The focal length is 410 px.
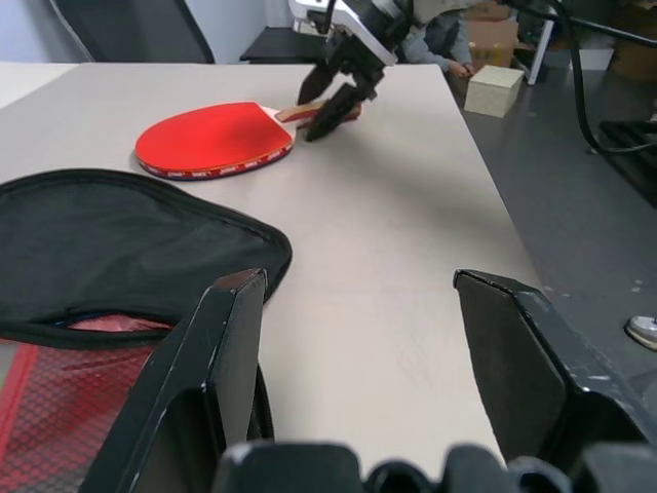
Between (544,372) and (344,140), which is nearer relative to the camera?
(544,372)

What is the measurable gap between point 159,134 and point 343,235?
10.43 inches

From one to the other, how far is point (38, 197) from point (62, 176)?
3.1 centimetres

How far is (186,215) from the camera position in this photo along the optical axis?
0.34 metres

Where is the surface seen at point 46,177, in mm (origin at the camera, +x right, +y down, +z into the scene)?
(-261, -68, 367)

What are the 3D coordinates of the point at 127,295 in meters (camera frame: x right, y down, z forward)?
(-0.133, 0.029, 0.265)

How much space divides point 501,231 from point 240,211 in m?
0.21

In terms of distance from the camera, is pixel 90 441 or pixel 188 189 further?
pixel 188 189

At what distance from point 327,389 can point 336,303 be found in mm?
63

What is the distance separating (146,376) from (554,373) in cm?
6.3

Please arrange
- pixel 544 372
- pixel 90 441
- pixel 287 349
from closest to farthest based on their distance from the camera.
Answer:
pixel 544 372 → pixel 90 441 → pixel 287 349

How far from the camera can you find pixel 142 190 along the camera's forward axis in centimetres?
35.6

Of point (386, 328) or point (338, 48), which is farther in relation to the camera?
point (338, 48)

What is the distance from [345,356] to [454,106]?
0.40m

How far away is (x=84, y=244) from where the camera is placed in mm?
309

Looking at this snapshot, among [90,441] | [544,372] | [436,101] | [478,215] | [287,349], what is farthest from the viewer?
[436,101]

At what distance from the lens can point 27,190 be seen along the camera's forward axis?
14.03 inches

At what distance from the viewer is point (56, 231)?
320 mm

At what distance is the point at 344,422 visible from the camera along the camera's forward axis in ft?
0.67

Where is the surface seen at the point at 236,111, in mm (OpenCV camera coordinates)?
(-113, -170, 489)

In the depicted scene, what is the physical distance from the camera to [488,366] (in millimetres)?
85

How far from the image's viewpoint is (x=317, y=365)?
0.23 meters

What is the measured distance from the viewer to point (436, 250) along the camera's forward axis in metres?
0.30
